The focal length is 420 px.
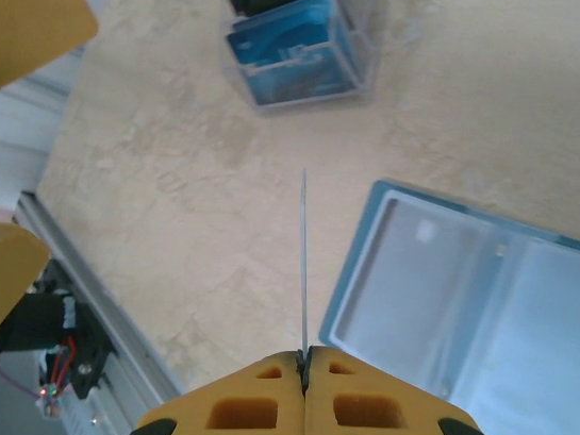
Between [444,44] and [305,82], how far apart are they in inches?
3.54

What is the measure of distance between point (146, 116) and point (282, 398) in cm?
44.7

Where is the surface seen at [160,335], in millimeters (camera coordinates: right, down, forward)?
(-115, 105, 374)

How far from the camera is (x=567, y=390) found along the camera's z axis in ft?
0.545

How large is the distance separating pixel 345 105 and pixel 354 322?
0.141 meters

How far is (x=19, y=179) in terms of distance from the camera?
69.6cm

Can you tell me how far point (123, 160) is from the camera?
18.90 inches

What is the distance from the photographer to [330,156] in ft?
0.922

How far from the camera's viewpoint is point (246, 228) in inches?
12.75

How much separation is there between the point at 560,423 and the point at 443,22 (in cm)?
21.4

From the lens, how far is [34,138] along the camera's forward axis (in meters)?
0.686

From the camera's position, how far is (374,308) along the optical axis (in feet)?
0.757

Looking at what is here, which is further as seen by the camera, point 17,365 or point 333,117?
point 17,365

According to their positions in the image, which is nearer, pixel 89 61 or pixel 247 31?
pixel 247 31

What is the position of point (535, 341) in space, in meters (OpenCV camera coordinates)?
(0.107, 0.054, 0.176)

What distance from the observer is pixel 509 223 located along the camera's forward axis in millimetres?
196

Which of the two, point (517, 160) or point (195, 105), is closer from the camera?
point (517, 160)

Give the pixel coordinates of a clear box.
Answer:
(300,46)
